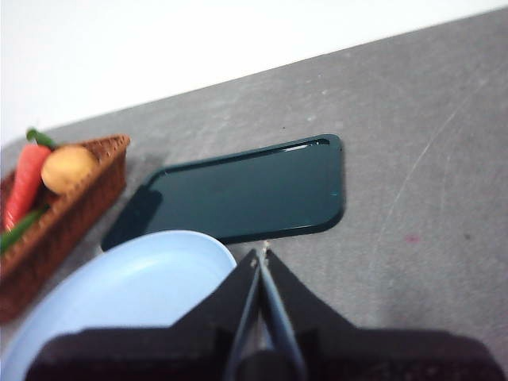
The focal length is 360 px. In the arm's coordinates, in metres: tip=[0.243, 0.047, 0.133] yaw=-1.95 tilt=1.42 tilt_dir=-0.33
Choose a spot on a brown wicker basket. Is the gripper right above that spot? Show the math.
Brown wicker basket: pixel (28, 262)
Spot straight below the gripper: below the image
Offset right in the image ≈ -0.248 m
Offset up in the image ≈ 0.154 m
Image right, in the arm's axes = (cos(yaw), sin(yaw)) = (cos(-1.95), sin(-1.95)) = (-0.370, -0.929)
Image up, in the arm's axes = (-sin(yaw), cos(yaw)) = (0.929, -0.370)
Move = offset right * image right + offset up * image up = -0.248 * (-0.370, -0.929) + 0.154 * (0.929, -0.370) = (0.235, 0.173) m
New position = tip + move = (0.243, 0.047) + (0.235, 0.173) = (0.478, 0.220) m
Length of the move = sqrt(0.235^2 + 0.173^2) = 0.292 m
Lined up (within 0.02 m)? 0.292 >= 0.02, so no
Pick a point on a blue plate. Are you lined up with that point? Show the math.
Blue plate: pixel (151, 279)
Spot straight below the gripper: below the image
Offset right in the image ≈ -0.141 m
Offset up in the image ≈ 0.145 m
Image right, in the arm's axes = (cos(yaw), sin(yaw)) = (cos(-1.95), sin(-1.95)) = (-0.370, -0.929)
Image up, in the arm's axes = (-sin(yaw), cos(yaw)) = (0.929, -0.370)
Move = offset right * image right + offset up * image up = -0.141 * (-0.370, -0.929) + 0.145 * (0.929, -0.370) = (0.187, 0.077) m
New position = tip + move = (0.243, 0.047) + (0.187, 0.077) = (0.430, 0.124) m
Length of the move = sqrt(0.187^2 + 0.077^2) = 0.202 m
Lined up (within 0.02 m)? 0.202 >= 0.02, so no
